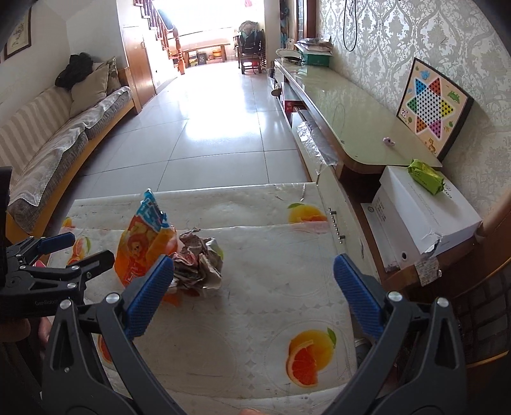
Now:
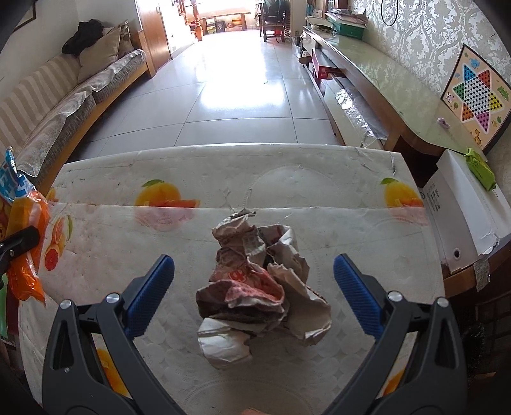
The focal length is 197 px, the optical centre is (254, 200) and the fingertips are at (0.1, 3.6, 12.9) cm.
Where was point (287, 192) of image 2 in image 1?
[221, 219]
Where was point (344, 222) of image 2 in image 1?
[254, 234]
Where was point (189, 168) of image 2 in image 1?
[166, 206]
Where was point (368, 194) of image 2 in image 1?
[275, 216]
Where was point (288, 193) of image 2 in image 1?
[222, 219]
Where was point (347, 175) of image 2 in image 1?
[263, 205]
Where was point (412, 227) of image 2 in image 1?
[309, 235]
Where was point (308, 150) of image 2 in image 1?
[239, 191]
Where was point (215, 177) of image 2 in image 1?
[181, 212]
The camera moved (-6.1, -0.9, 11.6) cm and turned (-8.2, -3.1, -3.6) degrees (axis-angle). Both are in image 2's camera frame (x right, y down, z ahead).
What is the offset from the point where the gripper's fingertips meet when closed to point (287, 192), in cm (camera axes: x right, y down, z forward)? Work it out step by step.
In image 1: (221, 219)
Lens distortion: small
Corrected for the turn = (221, 219) rotated by (8.2, 3.1, 3.6) degrees = (232, 189)
Disparity in x = 232 - 287 = -55 px
Pixels from centre = 232 - 254 = -22 px
Depth = (focal length × move right - pixels from centre × move ahead) / disparity = (197 × (-6.1) - (-22) × 11.6) / (-55) = (-1201.7 - (-255.2)) / (-55) = -946.5 / (-55) = 17.2 cm
Right of the camera = (x - centre x) × depth / focal length = (287 - 254) × 17.2 / 197 = 2.9 cm
Down from the camera = (y - centre y) × depth / focal length = (192 - 200) × 17.2 / 197 = -0.7 cm
Offset = (right, down, depth) - fingertips = (2.9, -0.7, 17.2) - (0.1, 3.6, 12.9) = (2.8, -4.3, 4.3) cm
Would closing now pinch that exact spot? no
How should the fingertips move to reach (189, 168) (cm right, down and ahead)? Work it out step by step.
In image 1: (166, 206)
Lens distortion: too large to triangulate
Depth ≈ 19.1 cm
Right of the camera ≈ -6.6 cm
Down from the camera ≈ -3.2 cm
Offset = (right, down, depth) - fingertips = (-6.6, -3.2, 19.1) - (0.1, 3.6, 12.9) = (-6.7, -6.8, 6.2) cm
Would closing now pinch that exact spot? no
